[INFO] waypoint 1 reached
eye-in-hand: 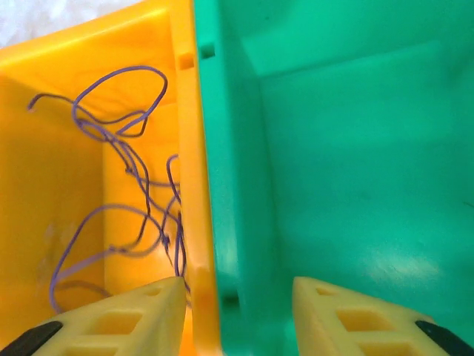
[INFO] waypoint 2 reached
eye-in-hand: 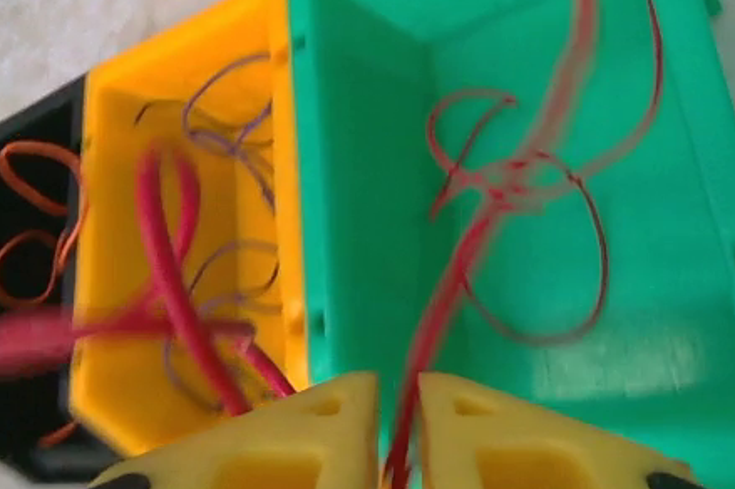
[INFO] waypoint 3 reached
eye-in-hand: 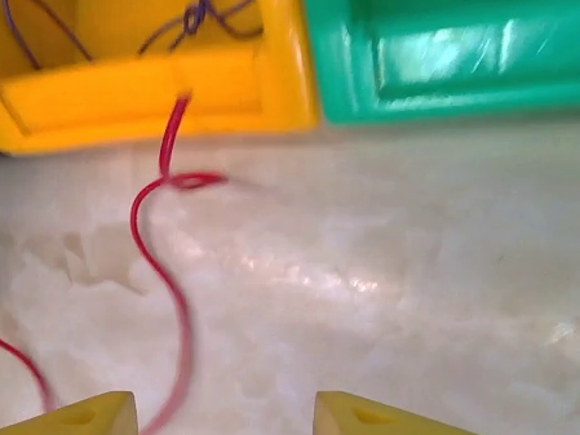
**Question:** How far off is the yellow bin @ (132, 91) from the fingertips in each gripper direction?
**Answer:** left by 0.028m, up by 0.041m, forward by 0.092m

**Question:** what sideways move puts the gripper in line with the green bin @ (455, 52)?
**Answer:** right by 0.057m

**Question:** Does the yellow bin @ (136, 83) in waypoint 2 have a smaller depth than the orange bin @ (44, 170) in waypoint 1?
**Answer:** no

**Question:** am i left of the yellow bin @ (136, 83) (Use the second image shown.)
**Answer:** no

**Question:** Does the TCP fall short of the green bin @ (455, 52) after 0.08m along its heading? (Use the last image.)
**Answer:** no

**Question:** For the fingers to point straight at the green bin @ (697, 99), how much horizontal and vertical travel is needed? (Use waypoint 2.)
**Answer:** right by 0.064m, up by 0.022m

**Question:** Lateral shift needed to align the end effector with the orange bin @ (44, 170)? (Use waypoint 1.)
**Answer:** left by 0.113m

